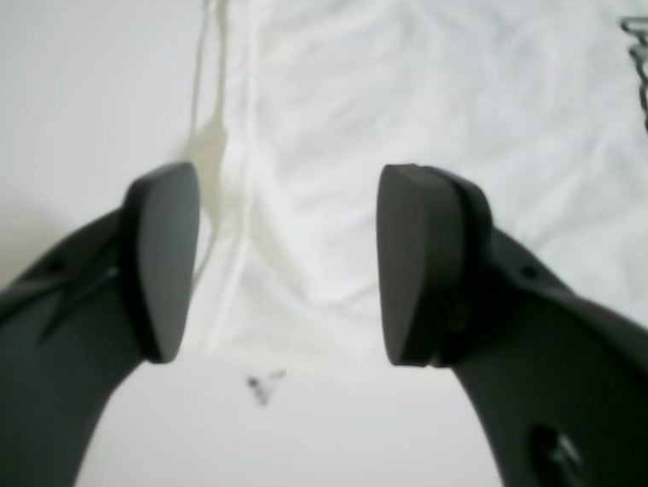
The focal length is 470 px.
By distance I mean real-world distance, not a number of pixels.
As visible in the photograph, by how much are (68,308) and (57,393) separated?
0.045 ft

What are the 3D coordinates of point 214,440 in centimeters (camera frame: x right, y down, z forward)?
(-4.7, 8.4, 19.9)

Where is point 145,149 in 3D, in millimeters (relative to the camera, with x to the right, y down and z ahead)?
(-97, -51, 245)

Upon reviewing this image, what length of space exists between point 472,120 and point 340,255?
0.346 feet

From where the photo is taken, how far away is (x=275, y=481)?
0.20m

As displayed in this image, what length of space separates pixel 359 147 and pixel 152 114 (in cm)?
11.7

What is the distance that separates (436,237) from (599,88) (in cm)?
23.7

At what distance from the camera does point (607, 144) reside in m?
0.25

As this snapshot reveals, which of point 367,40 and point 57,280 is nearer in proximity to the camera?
point 57,280

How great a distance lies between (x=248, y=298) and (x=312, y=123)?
99 millimetres

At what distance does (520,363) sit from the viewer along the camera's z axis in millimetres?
79

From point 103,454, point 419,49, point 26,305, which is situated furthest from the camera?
point 419,49

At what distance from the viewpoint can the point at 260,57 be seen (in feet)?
0.86

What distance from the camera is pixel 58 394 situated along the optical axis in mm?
72

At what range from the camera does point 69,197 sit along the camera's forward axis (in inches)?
9.28

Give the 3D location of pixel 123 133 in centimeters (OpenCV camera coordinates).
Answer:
(-11.1, -6.1, 24.9)

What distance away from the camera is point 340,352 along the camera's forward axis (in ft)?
0.70

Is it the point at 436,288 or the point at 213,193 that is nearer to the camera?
the point at 436,288

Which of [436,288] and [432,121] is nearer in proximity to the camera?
[436,288]

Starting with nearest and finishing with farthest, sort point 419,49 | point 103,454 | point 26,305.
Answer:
point 26,305, point 103,454, point 419,49

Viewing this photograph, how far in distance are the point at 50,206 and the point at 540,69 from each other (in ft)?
0.92

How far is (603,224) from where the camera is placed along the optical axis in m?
0.24

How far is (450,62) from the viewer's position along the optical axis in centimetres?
26.7
